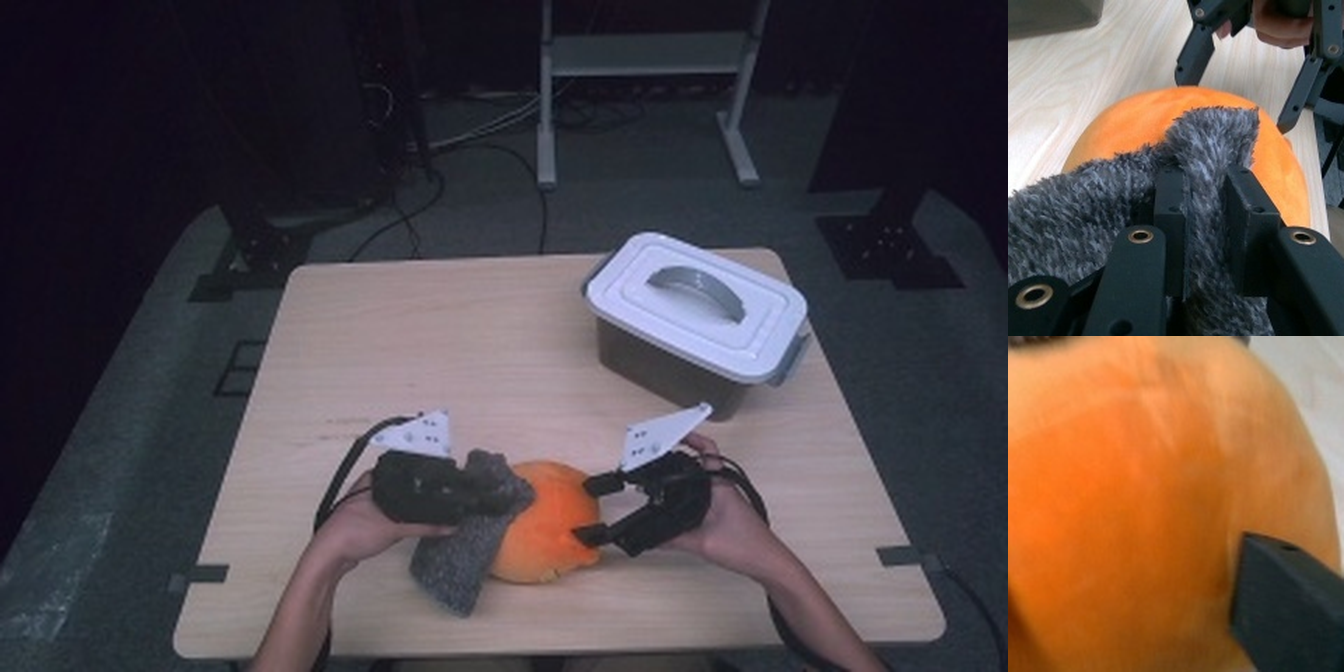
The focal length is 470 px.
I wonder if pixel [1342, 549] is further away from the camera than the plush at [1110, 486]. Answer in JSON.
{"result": true}
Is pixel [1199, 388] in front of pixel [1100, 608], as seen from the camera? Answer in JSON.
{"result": false}
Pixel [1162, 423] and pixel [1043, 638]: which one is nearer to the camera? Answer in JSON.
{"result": "pixel [1043, 638]"}
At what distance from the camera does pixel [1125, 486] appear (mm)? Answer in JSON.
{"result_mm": 97}
